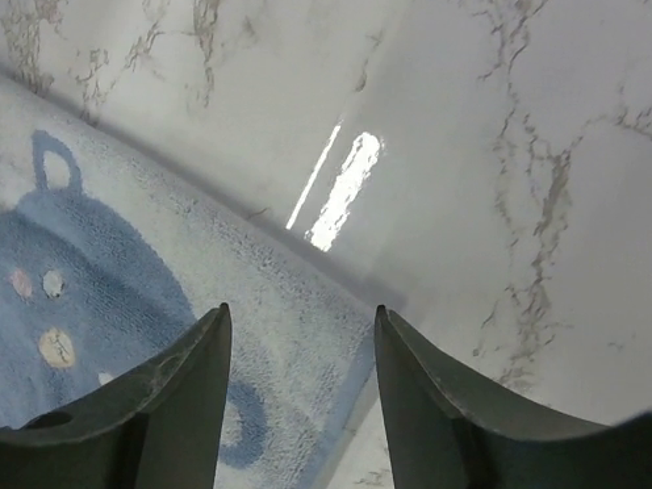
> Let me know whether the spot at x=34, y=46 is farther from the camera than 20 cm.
Yes.
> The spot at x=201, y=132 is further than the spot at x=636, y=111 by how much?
6.1 cm.
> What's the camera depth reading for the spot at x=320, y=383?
20.5 cm.
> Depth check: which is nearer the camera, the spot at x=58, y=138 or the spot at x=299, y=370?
The spot at x=299, y=370.
